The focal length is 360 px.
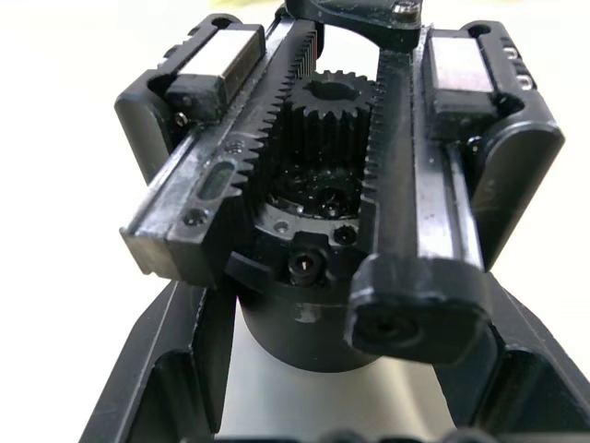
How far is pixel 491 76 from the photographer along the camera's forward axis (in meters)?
0.060

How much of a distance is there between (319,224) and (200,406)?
40 mm

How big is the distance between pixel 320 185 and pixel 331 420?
6.1 cm

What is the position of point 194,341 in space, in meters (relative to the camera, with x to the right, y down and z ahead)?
(-0.017, 0.020, 0.061)

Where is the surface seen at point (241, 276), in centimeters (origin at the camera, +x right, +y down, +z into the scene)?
(-0.9, 1.0, 6.5)

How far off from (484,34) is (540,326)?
0.179 ft

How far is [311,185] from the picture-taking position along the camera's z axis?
6.9 centimetres

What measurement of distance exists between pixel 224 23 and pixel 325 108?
29 millimetres

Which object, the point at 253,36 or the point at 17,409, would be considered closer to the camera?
the point at 253,36

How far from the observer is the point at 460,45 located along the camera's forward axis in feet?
0.207

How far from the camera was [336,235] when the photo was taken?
0.060 metres

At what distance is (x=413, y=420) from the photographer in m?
0.089

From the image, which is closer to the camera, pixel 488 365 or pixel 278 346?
pixel 488 365

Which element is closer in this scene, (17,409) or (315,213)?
(315,213)

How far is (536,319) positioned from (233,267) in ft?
0.187

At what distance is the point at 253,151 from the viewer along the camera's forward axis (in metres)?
0.056

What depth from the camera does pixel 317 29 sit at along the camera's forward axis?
0.260ft

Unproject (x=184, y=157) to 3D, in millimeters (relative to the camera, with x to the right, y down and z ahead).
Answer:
(-17, -10, 57)

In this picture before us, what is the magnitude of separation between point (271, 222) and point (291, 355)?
4.0 centimetres

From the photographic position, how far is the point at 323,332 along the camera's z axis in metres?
0.079

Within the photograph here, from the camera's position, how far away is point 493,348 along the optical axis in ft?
0.202
